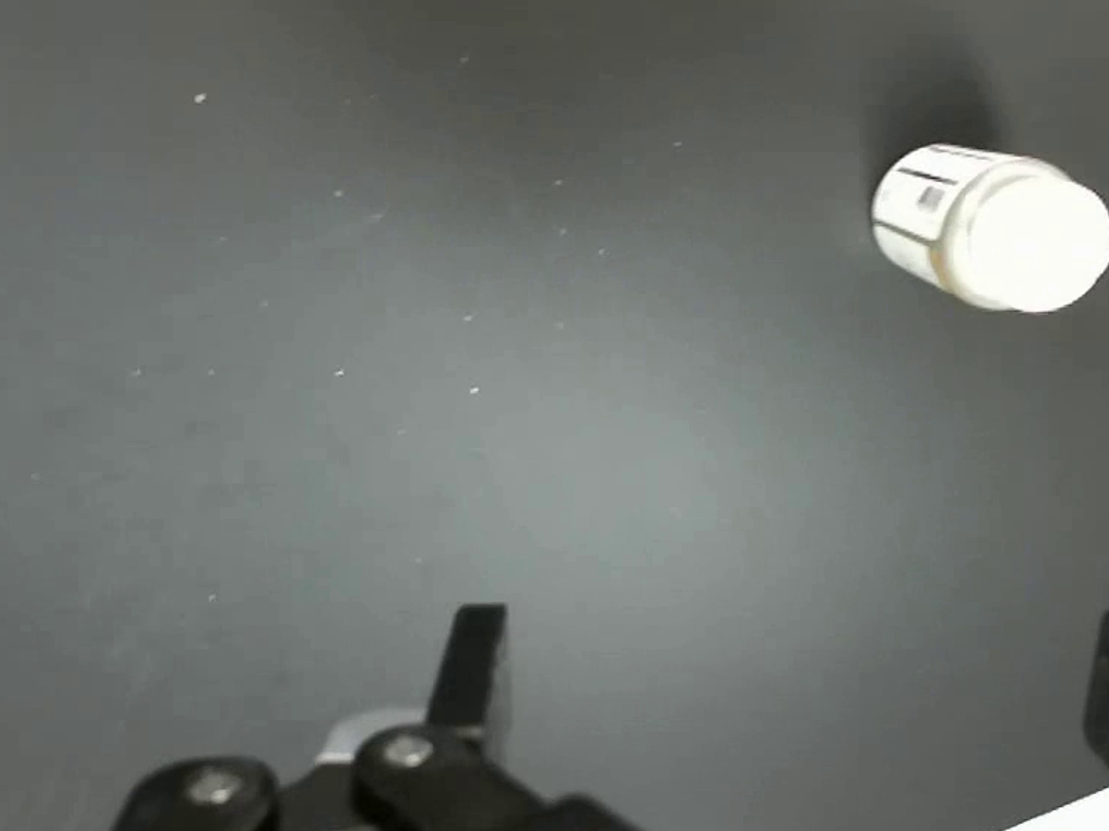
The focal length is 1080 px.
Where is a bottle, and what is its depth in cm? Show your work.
Pixel: (991, 229)
Edge pixels: (980, 308), (1004, 153)
Apparent span = √((1004 - 980)² + (308 - 153)²) = 157 px
Physical span ≈ 5.2 cm
Distance from the camera = focal length × physical span / apparent span = 1080 × 5.2 / 157 = 35.8 cm
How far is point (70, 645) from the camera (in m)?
0.491
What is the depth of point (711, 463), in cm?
48.8
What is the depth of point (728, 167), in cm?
43.7
